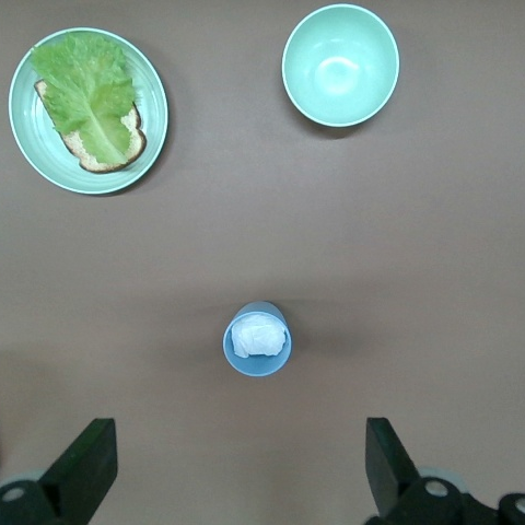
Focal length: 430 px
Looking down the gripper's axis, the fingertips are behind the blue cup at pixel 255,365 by 35.0 centimetres.
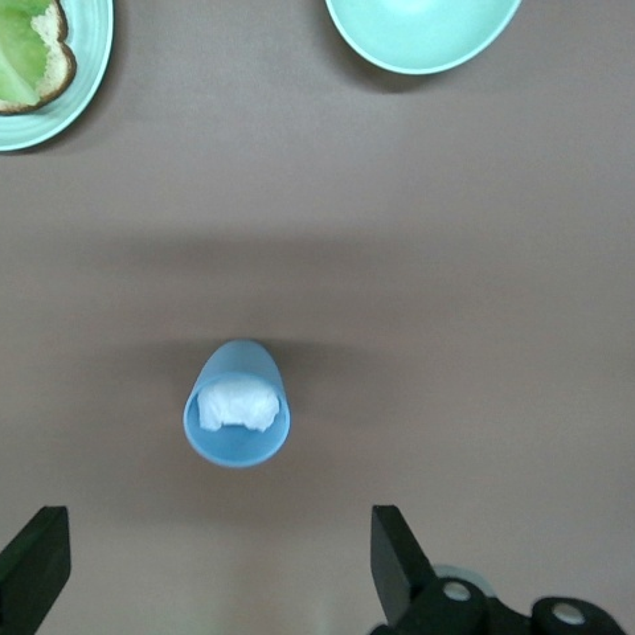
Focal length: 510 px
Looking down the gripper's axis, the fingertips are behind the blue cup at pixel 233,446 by 24.5 centimetres.
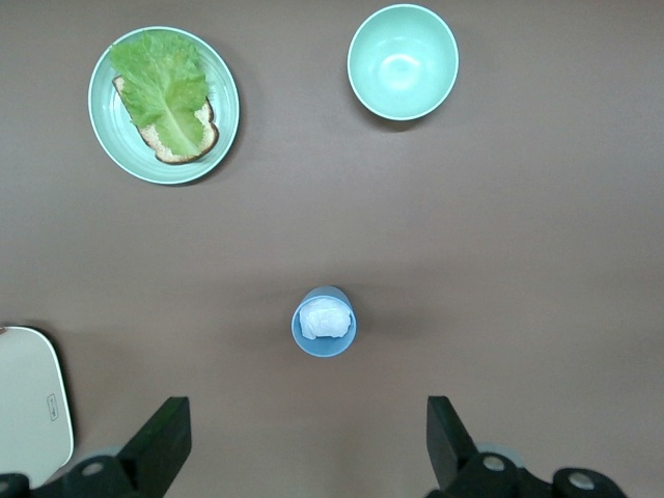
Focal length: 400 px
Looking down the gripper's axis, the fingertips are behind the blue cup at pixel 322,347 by 35.0 centimetres.
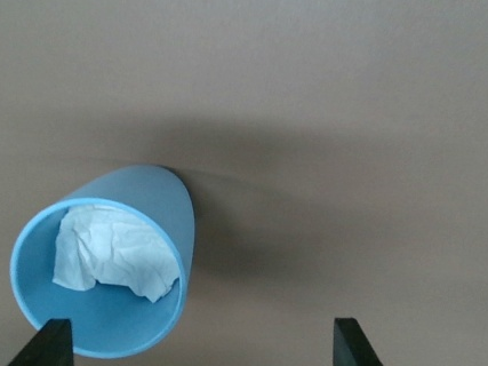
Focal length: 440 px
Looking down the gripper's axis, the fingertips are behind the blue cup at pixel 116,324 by 5.9 centimetres.
